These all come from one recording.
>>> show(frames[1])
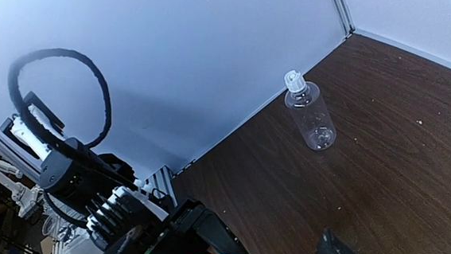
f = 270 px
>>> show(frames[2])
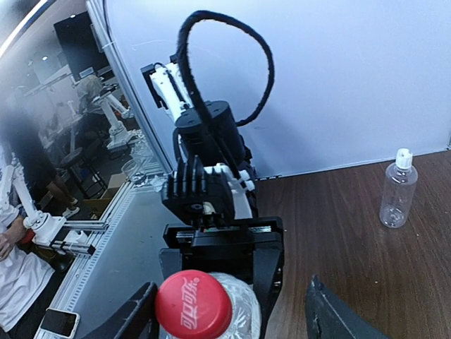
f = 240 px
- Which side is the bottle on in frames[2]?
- right
